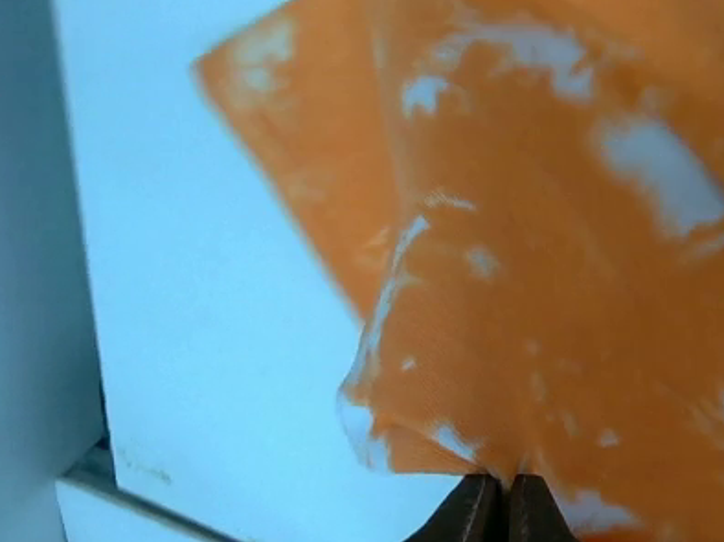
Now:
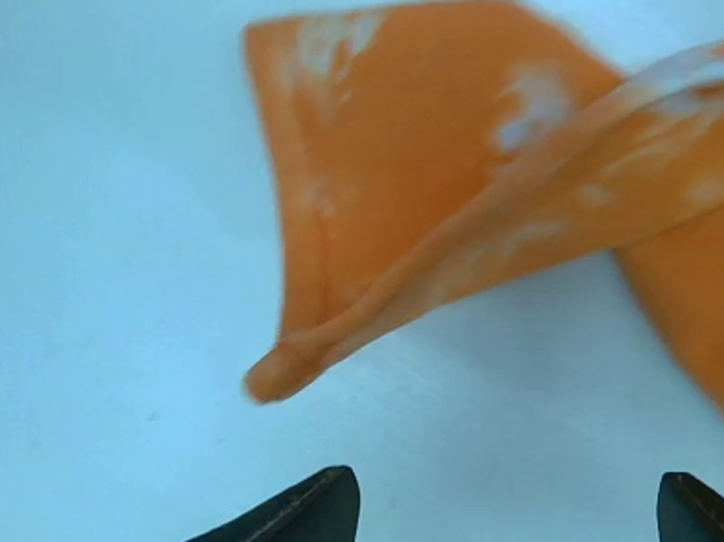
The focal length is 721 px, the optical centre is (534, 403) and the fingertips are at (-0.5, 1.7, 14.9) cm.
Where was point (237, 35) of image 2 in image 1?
[195, 72]
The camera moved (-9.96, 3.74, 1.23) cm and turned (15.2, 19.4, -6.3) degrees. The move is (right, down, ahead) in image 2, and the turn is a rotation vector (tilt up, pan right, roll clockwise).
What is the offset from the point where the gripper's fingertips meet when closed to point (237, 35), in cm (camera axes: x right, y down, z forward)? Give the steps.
In image 1: (195, 72)
Lens distortion: small
With the camera's turn undone = (195, 72) rotated by (-15.2, -19.4, 6.3) degrees = (-78, 181)
Disparity in x = -78 - 237 = -315 px
Pixels from centre = -78 - 534 = -612 px
Depth = (focal length * move right - pixels from centre * move ahead) / disparity = (721 * (-9.96) - (-612) * 1.23) / (-315) = (-7181.16 - (-752.76)) / (-315) = -6428.4 / (-315) = 20.4 cm
Right of the camera ≈ -8.5 cm
Down from the camera ≈ -10.6 cm
Offset = (right, down, depth) - fingertips = (-8.5, -10.6, 20.4) - (-0.5, 1.7, 14.9) = (-8.0, -12.3, 5.5) cm
Between the fingers? no
